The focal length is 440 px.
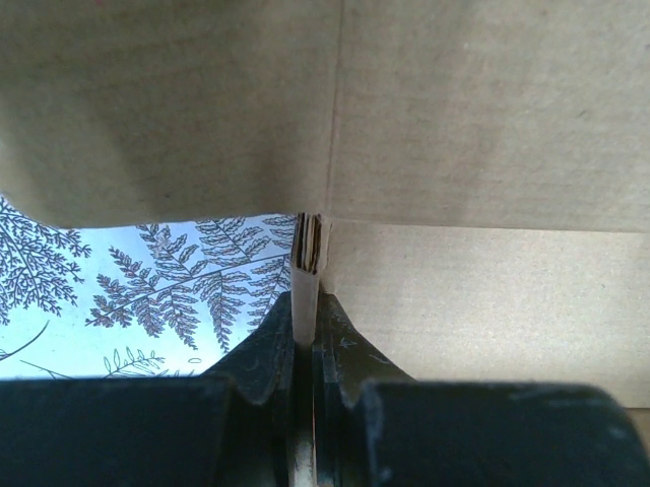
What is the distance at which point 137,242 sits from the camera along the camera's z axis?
0.477 ft

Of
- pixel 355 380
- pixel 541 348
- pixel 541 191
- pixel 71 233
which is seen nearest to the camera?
pixel 355 380

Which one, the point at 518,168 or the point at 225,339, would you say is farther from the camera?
the point at 225,339

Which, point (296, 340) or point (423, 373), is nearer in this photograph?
point (296, 340)

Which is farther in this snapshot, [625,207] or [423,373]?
[423,373]

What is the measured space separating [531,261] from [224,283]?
0.107 m

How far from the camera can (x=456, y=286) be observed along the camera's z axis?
0.154 meters

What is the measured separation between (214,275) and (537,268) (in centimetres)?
11.2

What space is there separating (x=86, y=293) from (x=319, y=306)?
87 millimetres

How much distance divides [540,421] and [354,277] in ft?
0.392

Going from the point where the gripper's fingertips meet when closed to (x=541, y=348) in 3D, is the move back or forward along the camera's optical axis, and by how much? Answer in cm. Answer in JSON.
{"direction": "forward", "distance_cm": 1.9}

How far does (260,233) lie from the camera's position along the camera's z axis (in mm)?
147

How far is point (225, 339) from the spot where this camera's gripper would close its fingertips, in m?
0.038

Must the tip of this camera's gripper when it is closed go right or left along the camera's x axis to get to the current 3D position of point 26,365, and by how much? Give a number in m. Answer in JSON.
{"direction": "left", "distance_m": 0.109}

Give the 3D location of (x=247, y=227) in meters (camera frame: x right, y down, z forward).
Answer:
(-0.026, -0.005, 0.146)

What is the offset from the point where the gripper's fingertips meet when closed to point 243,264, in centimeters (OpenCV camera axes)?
(-2.4, -1.3, 0.1)

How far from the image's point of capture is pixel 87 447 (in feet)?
0.096

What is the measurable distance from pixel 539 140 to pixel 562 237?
0.235 ft

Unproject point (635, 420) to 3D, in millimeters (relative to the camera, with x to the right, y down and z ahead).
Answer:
(131, 75, 184)

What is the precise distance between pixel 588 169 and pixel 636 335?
0.109 metres

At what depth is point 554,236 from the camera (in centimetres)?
14.7

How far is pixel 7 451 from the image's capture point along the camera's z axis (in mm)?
29

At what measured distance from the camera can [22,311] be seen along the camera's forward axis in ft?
0.502

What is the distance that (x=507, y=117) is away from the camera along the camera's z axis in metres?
0.086

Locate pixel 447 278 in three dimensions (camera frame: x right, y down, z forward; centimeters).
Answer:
(4.2, 1.2, 15.2)

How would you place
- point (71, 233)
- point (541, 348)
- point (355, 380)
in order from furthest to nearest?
point (541, 348), point (71, 233), point (355, 380)

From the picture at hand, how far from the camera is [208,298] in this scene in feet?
0.508
